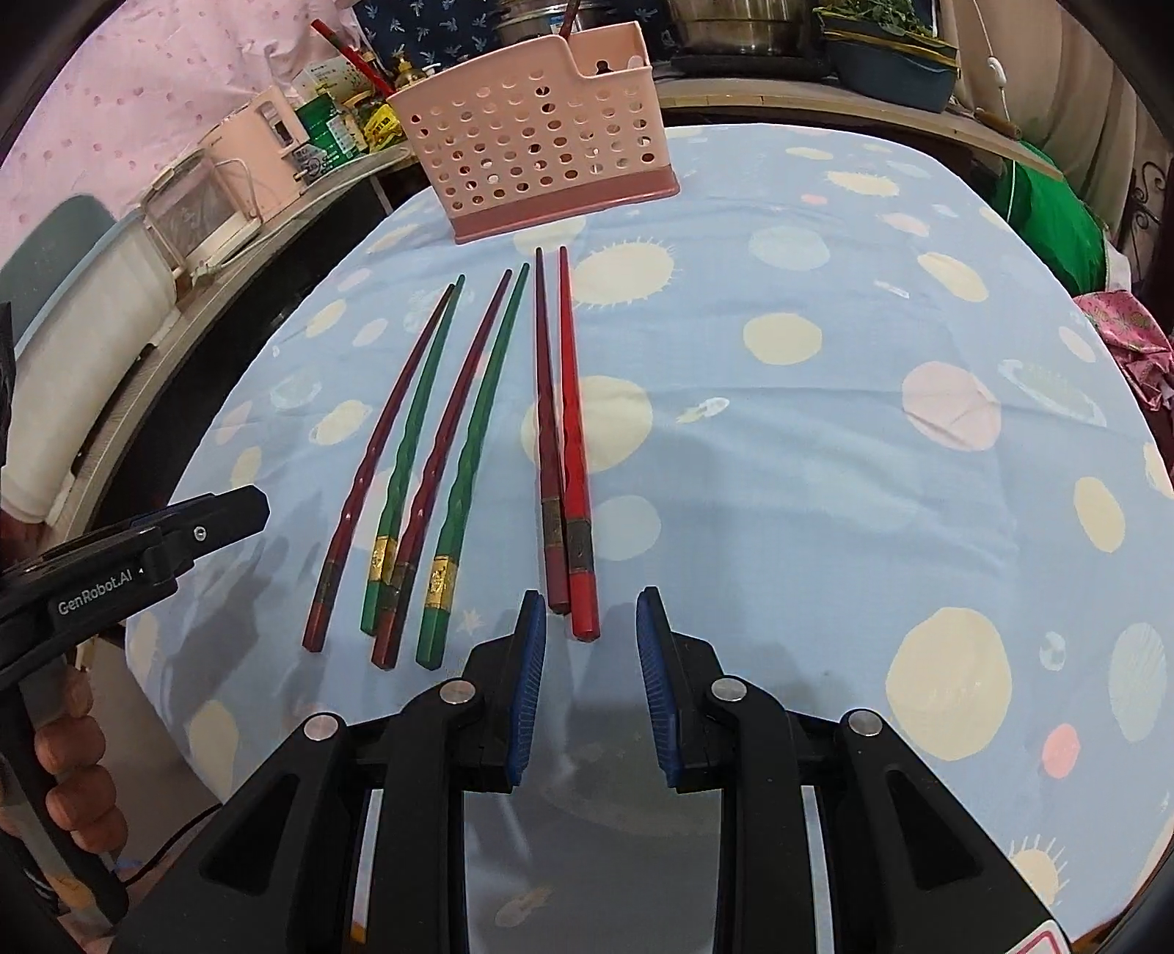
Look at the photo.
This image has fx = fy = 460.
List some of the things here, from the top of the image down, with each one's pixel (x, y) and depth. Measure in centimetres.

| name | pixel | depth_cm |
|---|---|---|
| red chopstick | [549, 465] | 16.9 |
| green chopstick | [384, 550] | 16.5 |
| red chopstick | [391, 614] | 14.9 |
| red chopstick | [585, 626] | 13.1 |
| green chopstick | [431, 642] | 13.9 |

